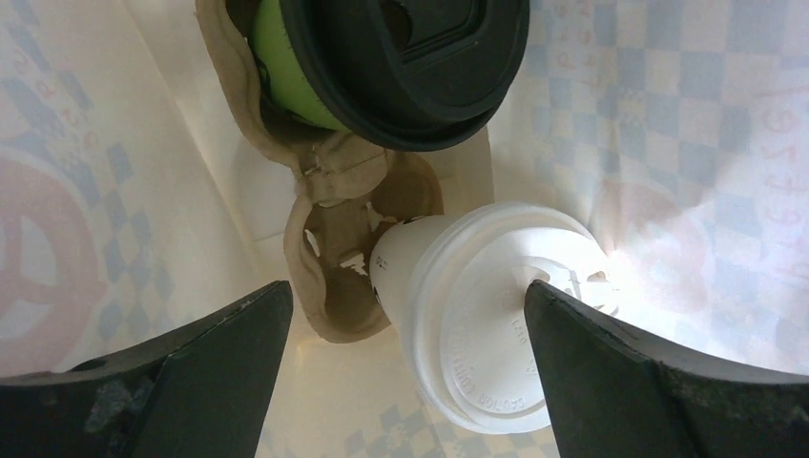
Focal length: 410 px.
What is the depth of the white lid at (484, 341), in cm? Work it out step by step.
Physical size: about 8.0 cm
Edge pixels: (448, 416), (549, 209)
Size in the image = sqrt((549 - 448)^2 + (416 - 209)^2) = 230 px
Distance = focal length * physical size / size in the image = 410 * 8.0 / 230 = 14.3 cm
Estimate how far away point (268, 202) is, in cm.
25.9
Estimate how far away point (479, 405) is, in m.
0.144
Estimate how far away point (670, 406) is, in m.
0.066
